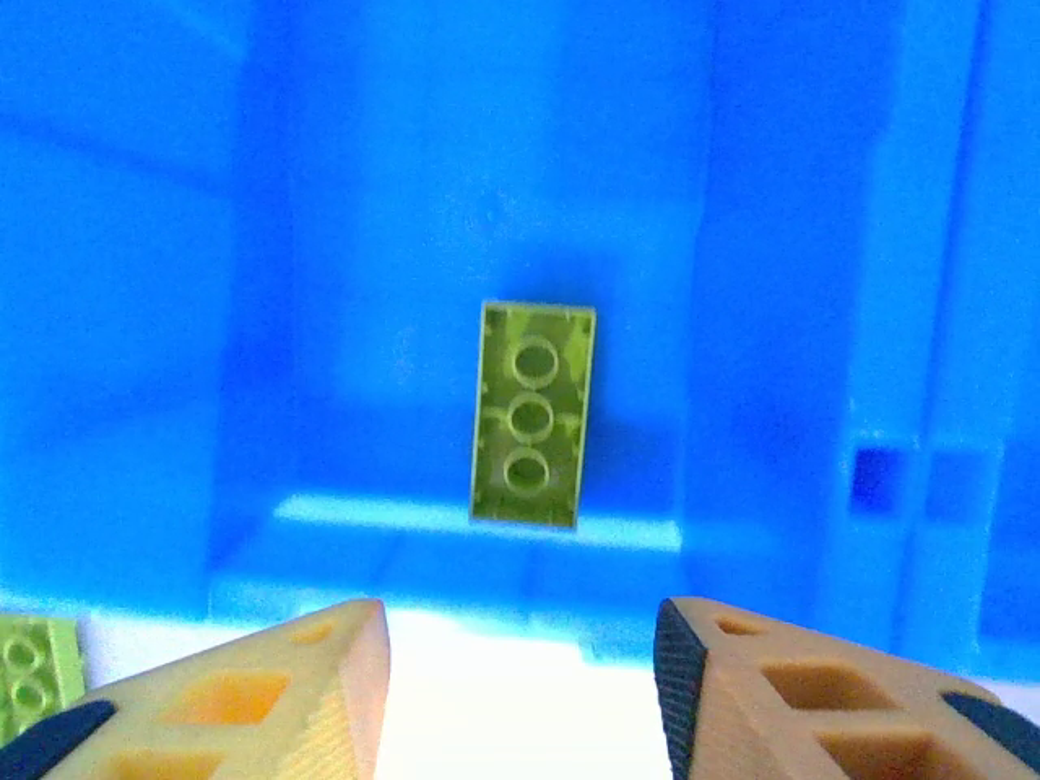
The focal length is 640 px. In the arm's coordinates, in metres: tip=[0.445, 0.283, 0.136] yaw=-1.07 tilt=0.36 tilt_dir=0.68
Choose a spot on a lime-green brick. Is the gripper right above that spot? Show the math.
Lime-green brick: pixel (537, 348)
Where the gripper would land: (543, 481)
Gap right in the image ≈ -0.001 m
Gap up in the image ≈ 0.038 m
Image right, in the arm's axes = (cos(yaw), sin(yaw)) = (cos(-1.07), sin(-1.07)) = (0.480, -0.877)
Image up, in the arm's axes = (-sin(yaw), cos(yaw)) = (0.877, 0.480)
Move = gap right × image right + gap up × image up = -0.001 × (0.480, -0.877) + 0.038 × (0.877, 0.480) = (0.033, 0.019) m
Target = tip + move = (0.445, 0.283) + (0.033, 0.019) = (0.478, 0.302) m
Length of the move = √(0.033² + 0.019²) = 0.038 m
Lined up (within 0.02 m)? 0.038 ≥ 0.02, so no
